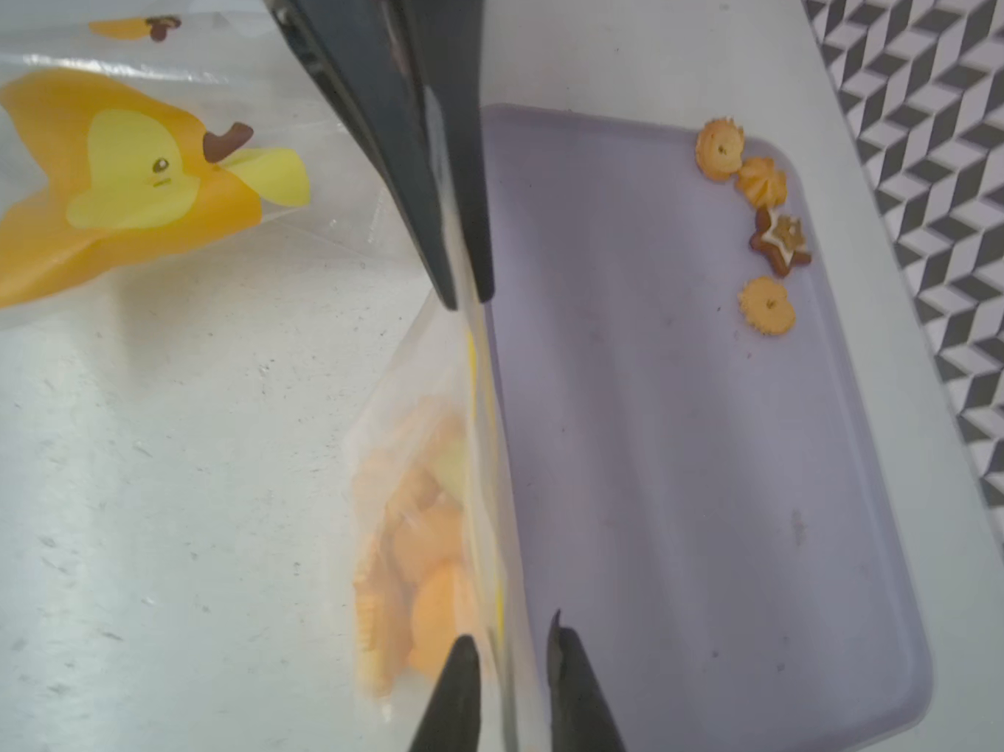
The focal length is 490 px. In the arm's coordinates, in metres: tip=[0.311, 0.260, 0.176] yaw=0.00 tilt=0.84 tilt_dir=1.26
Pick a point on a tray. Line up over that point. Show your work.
Tray: pixel (710, 547)
Spot straight below the gripper: (363, 594)
Offset right in the image ≈ 0.212 m
Offset up in the image ≈ 0.023 m
Image right, in the arm's axes = (cos(yaw), sin(yaw)) = (cos(0.00), sin(0.00)) = (1.000, 0.000)
Image up, in the arm's axes = (-sin(yaw), cos(yaw)) = (0.000, 1.000)
Move = offset right × image right + offset up × image up = 0.212 × (1.000, 0.000) + 0.023 × (0.000, 1.000) = (0.212, 0.023) m
Target = tip + move = (0.311, 0.260) + (0.212, 0.023) = (0.523, 0.283) m
Distance to move = √(0.212² + 0.023²) = 0.213 m
Lined up before the move (within 0.02 m)? 0.213 ≥ 0.02, so no
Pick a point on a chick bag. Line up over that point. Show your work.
Chick bag: pixel (435, 574)
Spot straight below the gripper: (363, 594)
Offset right in the image ≈ 0.033 m
Offset up in the image ≈ 0.009 m
Image right, in the arm's axes = (cos(yaw), sin(yaw)) = (cos(0.00), sin(0.00)) = (1.000, 0.000)
Image up, in the arm's axes = (-sin(yaw), cos(yaw)) = (0.000, 1.000)
Move = offset right × image right + offset up × image up = 0.033 × (1.000, 0.000) + 0.009 × (0.000, 1.000) = (0.033, 0.009) m
Target = tip + move = (0.311, 0.260) + (0.033, 0.009) = (0.344, 0.269) m
Distance to move = √(0.033² + 0.009²) = 0.034 m
Lined up before the move (within 0.02 m)? 0.034 ≥ 0.02, so no
